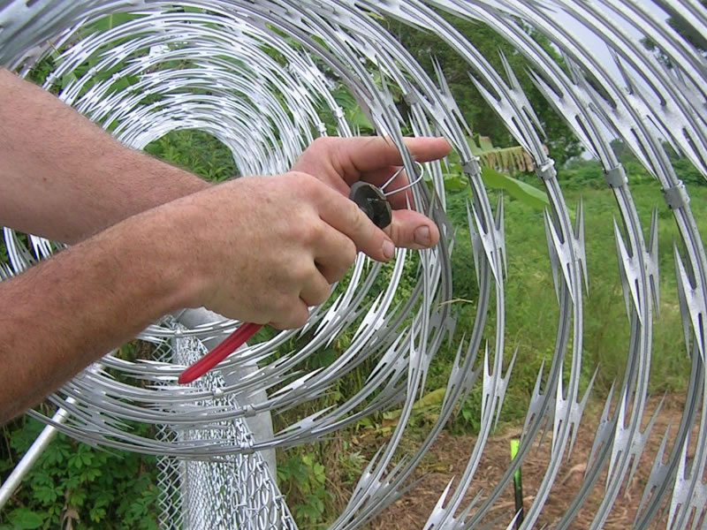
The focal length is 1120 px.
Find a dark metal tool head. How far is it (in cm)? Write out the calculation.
Pixel: (372, 202)
Edge pixels: (354, 183), (390, 223)
Size in pixels = √((390 - 354)² + (223 - 183)²) = 54 px
Real size ≈ 4.5 cm
Distance from the camera = focal length · real size / size in pixels = 1120 · 4.5 / 54 = 93.3 cm
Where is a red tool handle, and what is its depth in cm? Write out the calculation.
Pixel: (219, 352)
Edge pixels: (179, 383), (262, 324)
Size in pixels = √((262 - 179)² + (383 - 324)²) = 102 px
Real size ≈ 8.1 cm
Distance from the camera = focal length · real size / size in pixels = 1120 · 8.1 / 102 = 88.9 cm
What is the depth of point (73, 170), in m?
1.029
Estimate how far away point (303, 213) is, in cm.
81.2
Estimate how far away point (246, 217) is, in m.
0.794
